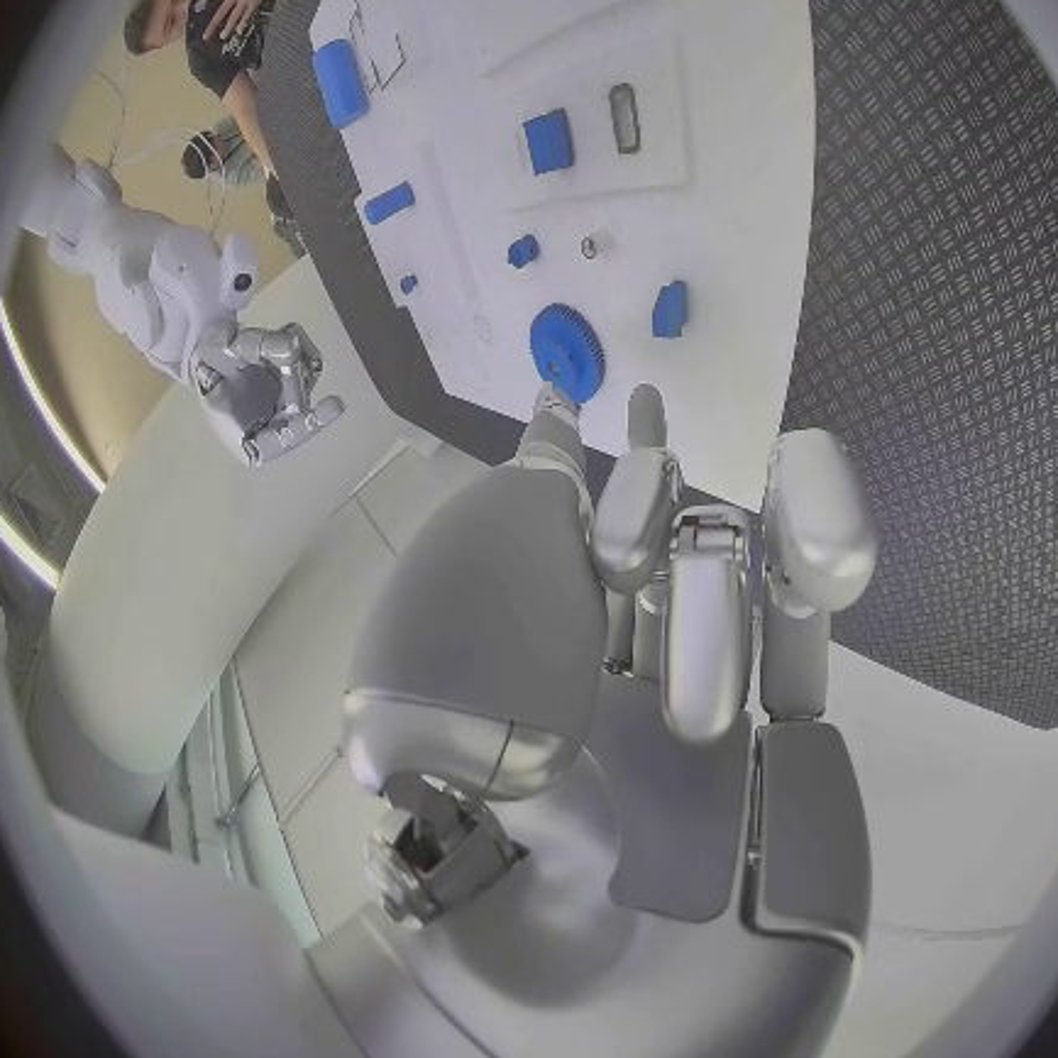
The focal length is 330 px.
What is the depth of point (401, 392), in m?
0.541
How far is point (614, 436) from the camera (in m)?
0.257
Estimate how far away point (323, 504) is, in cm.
131.7
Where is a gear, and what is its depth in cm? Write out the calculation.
Location: (565, 348)
Opposite edges: (533, 318), (599, 384)
Size in pixels = √((599 − 533)² + (384 − 318)²) = 93 px
Actual size ≈ 5.9 cm
Distance = focal length × actual size / size in pixels = 330 × 5.9 / 93 = 20.9 cm
